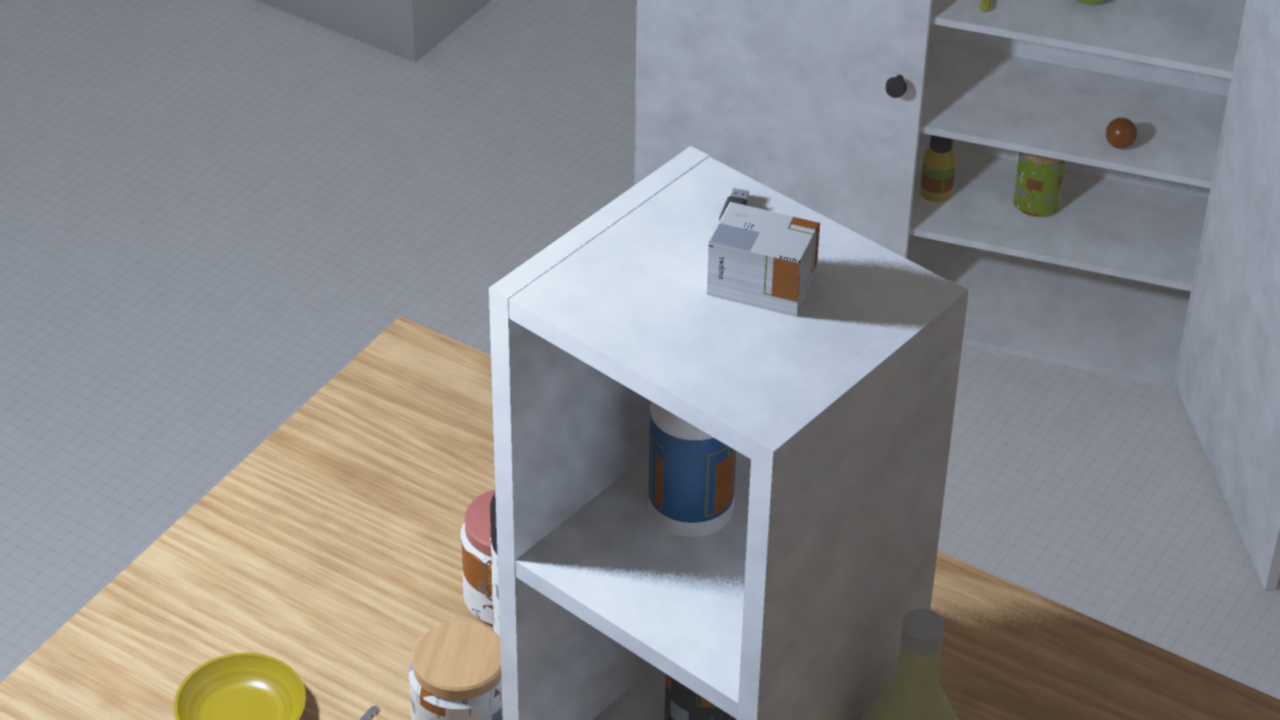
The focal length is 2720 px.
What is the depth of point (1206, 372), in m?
3.477
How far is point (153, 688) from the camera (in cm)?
228.5
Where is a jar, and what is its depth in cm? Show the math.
Location: (456, 673)
Opposite edges: (409, 670), (500, 670)
Span in the image = 500 - 409 = 91 px
Physical span ≈ 7.3 cm
Distance from the camera = focal length · physical span / span in the image = 2720 · 7.3 / 91 = 218.2 cm
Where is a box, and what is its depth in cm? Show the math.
Location: (763, 258)
Opposite edges: (708, 246), (816, 271)
Span in the image = √((816 - 708)² + (271 - 246)²) = 111 px
Physical span ≈ 7.7 cm
Distance from the camera = focal length · physical span / span in the image = 2720 · 7.7 / 111 = 188.7 cm
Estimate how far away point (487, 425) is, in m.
2.535
